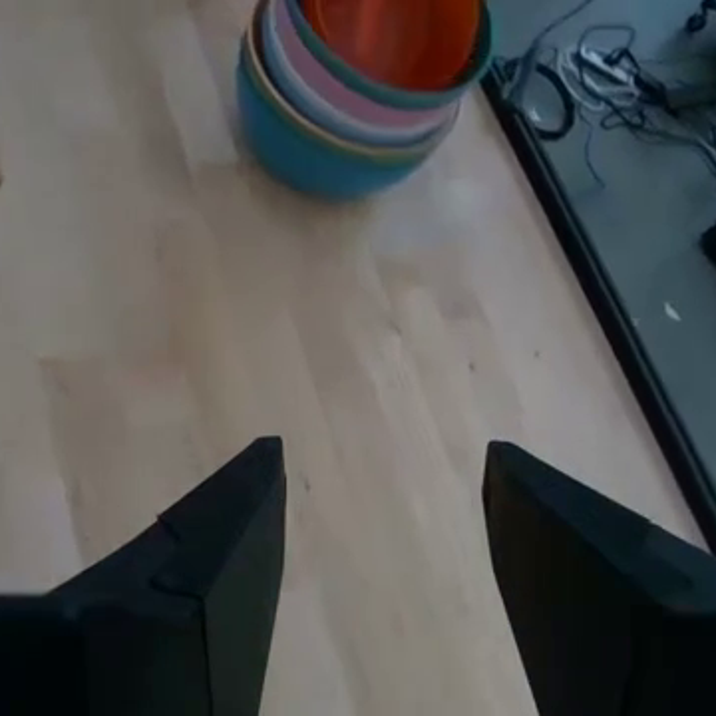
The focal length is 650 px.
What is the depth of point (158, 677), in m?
0.047
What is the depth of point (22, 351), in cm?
39.5
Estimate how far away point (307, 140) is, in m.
0.459
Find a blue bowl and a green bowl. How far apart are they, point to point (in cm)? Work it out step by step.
Blue bowl: at (319, 168), depth ~ 48.1 cm
Green bowl: at (388, 96), depth ~ 42.1 cm
Gap across the image ~ 5.4 cm
Depth gap = 48.1 - 42.1 = 6.0 cm
Straight-line distance = sqrt(gap across the image**2 + depth gap**2) = sqrt(5.4**2 + 6.0**2) = 8.1 cm
